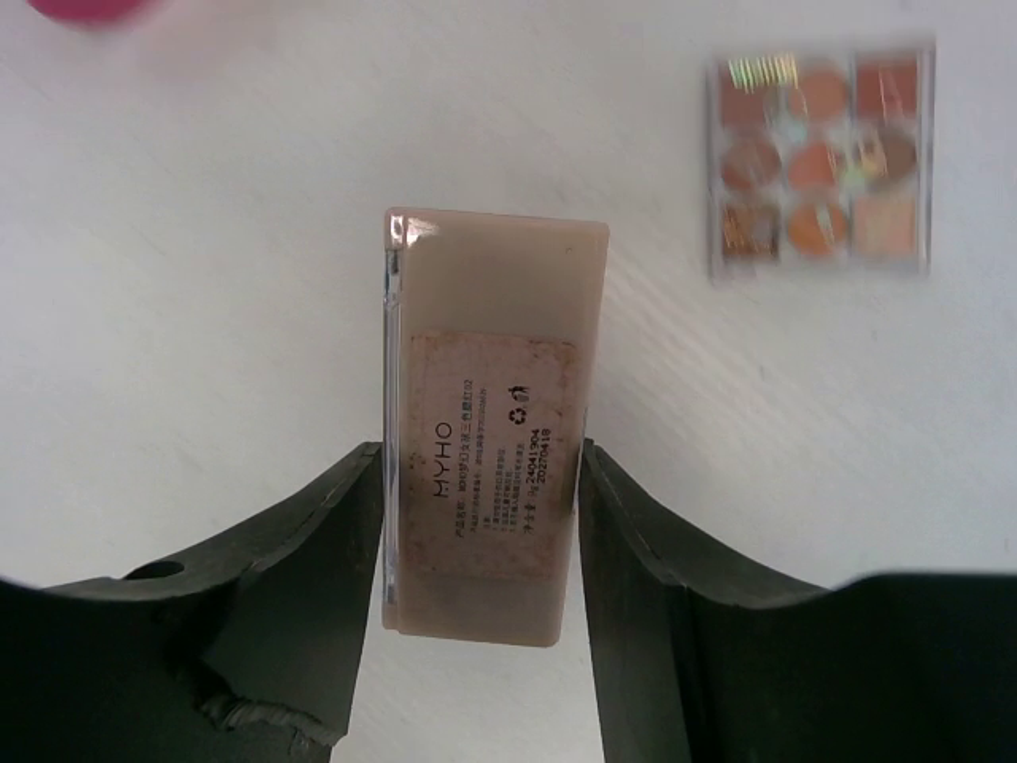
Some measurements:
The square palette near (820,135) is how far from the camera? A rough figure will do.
~20 centimeters
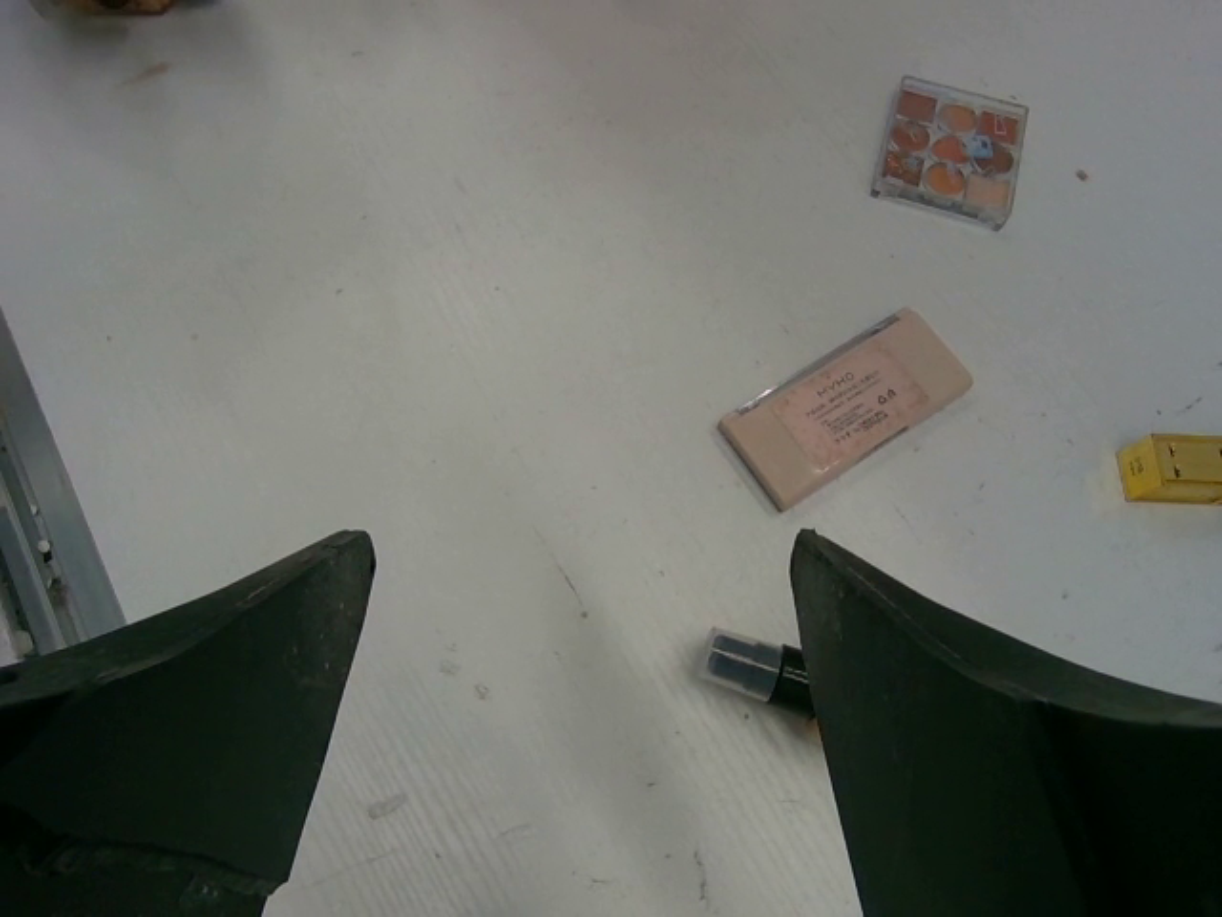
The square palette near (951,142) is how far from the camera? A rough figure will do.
~37 centimeters
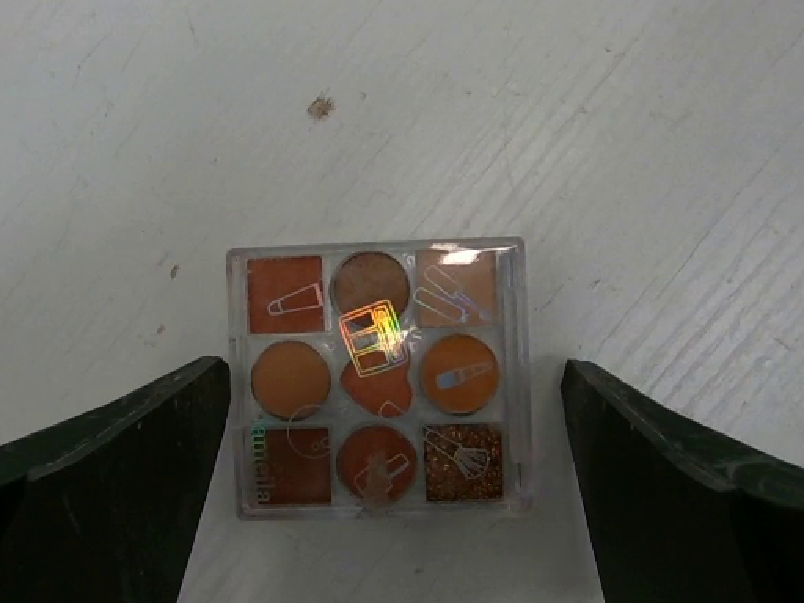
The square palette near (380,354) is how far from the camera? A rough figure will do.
~15 centimeters
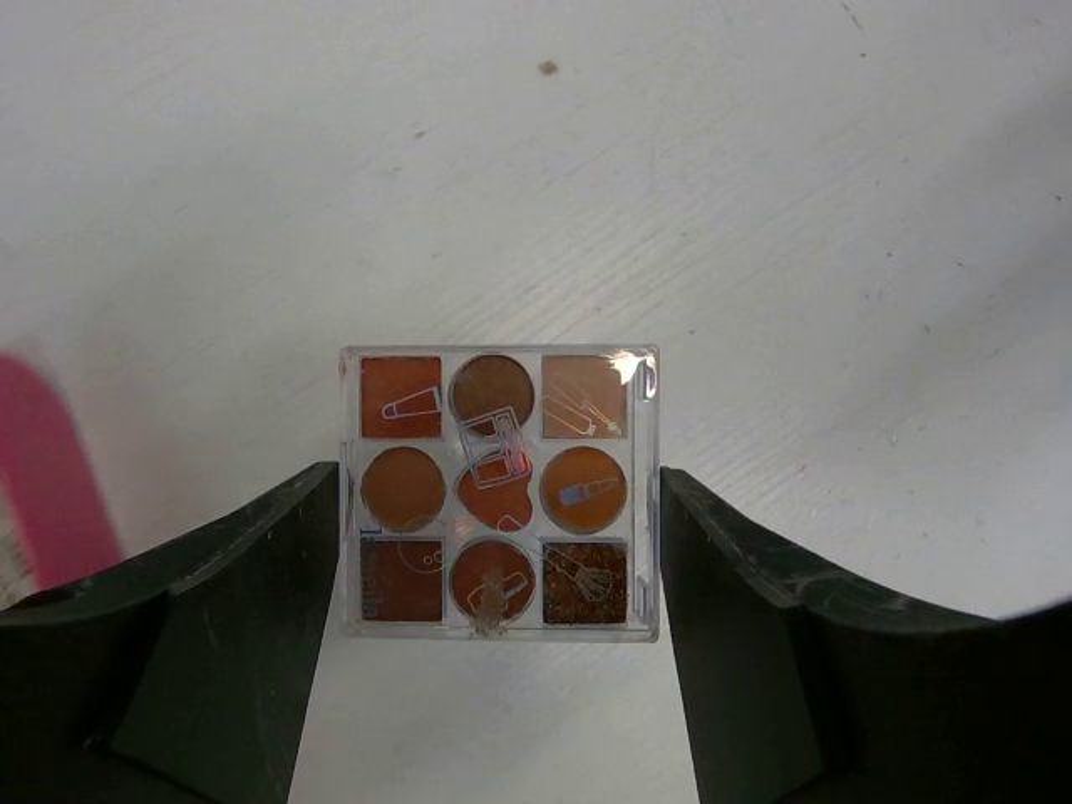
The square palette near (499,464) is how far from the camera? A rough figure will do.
~13 centimeters
